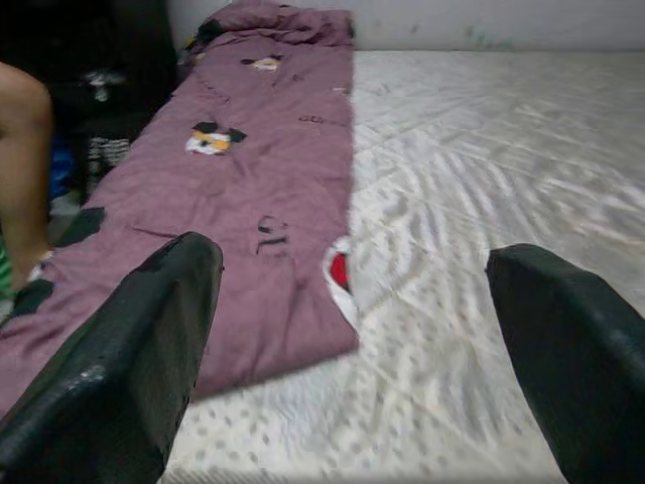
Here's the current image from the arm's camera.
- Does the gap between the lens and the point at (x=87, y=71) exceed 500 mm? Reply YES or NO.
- YES.
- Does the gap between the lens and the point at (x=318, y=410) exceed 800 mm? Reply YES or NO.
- NO.
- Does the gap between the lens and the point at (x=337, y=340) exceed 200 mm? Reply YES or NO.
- YES.
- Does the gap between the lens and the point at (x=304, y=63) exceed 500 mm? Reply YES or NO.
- YES.
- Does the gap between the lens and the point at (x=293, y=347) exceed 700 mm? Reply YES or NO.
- NO.
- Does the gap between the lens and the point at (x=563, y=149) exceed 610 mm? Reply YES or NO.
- YES.
